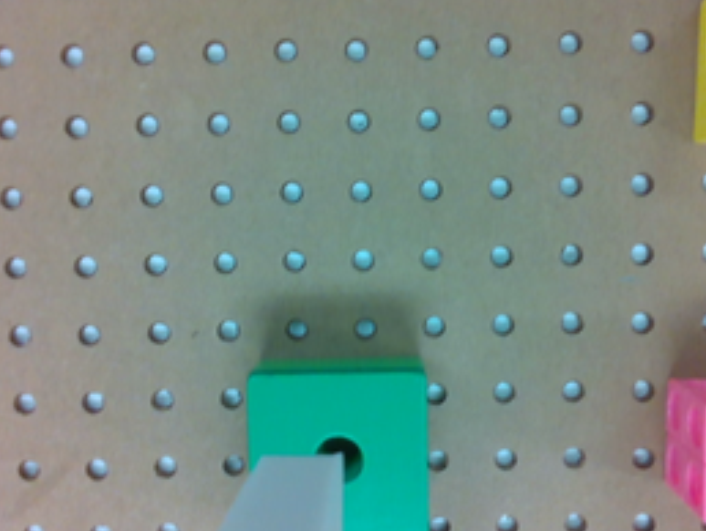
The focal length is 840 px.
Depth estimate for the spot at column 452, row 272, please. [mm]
It's 305 millimeters away.
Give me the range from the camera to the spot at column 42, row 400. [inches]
The camera is 12.4 inches from the spot at column 42, row 400.
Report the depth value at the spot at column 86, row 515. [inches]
Roughly 12.5 inches.
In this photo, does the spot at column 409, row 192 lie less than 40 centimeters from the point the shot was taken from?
Yes
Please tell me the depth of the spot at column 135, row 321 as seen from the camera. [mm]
312 millimeters, roughly.
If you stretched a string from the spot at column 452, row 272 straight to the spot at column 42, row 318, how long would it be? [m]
My estimate is 0.151 meters.
